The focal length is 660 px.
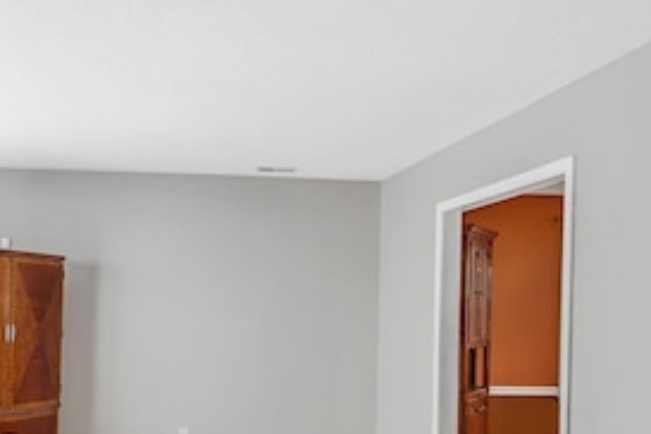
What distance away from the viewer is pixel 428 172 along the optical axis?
500 centimetres

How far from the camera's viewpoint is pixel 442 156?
190 inches

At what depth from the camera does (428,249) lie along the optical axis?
16.1ft

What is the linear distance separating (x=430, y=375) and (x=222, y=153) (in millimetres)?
2080

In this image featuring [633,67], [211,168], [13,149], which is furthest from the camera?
[211,168]

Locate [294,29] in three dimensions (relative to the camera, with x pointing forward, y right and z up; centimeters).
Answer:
(271, -15, 70)

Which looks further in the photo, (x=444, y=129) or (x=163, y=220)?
(x=163, y=220)

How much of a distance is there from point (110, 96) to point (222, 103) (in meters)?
0.59

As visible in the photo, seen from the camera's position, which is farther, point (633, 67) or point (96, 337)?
point (96, 337)

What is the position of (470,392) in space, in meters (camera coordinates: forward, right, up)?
(4.89, 0.98, -1.26)

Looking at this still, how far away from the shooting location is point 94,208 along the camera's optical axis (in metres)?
5.02

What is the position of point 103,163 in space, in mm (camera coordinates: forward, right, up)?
(4789, -1663, 413)

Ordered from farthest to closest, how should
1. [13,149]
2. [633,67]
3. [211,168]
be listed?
1. [211,168]
2. [13,149]
3. [633,67]

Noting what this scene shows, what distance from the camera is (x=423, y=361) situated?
4804 millimetres

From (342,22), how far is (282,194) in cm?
292

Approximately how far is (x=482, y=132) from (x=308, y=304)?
1.92m

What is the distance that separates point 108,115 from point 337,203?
2.44 metres

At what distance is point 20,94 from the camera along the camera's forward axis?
3204mm

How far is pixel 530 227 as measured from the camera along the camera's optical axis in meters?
6.03

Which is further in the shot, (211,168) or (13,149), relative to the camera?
(211,168)

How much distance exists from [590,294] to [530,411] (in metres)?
2.87

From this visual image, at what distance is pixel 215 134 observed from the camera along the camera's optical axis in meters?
4.14

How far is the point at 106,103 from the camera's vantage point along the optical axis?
345 centimetres
